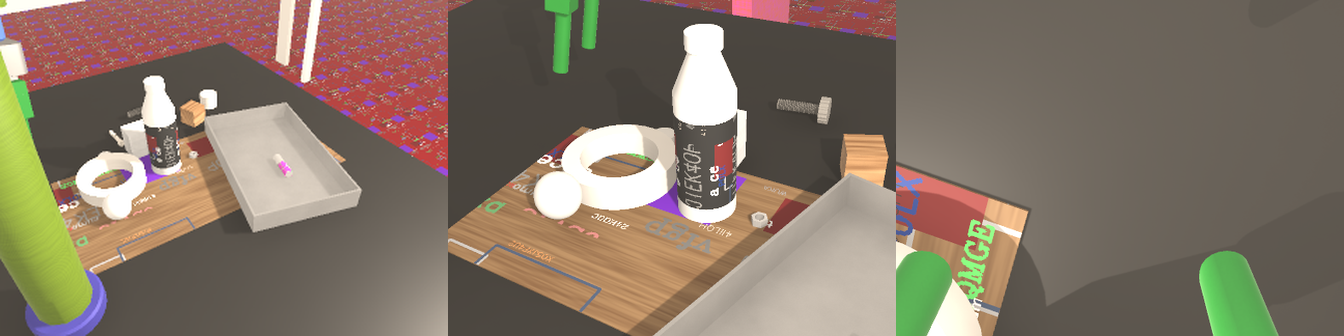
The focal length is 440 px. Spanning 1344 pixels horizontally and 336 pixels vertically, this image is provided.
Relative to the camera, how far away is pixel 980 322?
0.711ft

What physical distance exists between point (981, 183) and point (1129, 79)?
8.0cm

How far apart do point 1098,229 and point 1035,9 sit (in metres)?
0.096

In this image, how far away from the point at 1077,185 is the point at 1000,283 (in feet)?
0.204

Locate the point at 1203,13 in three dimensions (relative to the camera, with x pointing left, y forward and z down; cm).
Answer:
(-3.2, 16.5, -5.8)

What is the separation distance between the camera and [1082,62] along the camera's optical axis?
0.175 metres

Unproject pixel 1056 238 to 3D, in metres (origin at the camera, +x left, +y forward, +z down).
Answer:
(0.029, 0.200, 0.032)

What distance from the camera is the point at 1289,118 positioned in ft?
0.569

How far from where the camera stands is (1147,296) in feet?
0.670

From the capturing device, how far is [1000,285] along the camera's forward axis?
8.24 inches

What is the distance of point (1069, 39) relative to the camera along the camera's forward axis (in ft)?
0.567

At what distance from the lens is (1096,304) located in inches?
8.20

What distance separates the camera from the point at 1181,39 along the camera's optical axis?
168 millimetres

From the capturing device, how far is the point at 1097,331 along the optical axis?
0.698ft

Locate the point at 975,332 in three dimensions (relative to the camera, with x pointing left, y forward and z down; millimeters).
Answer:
(69, 212, 78)
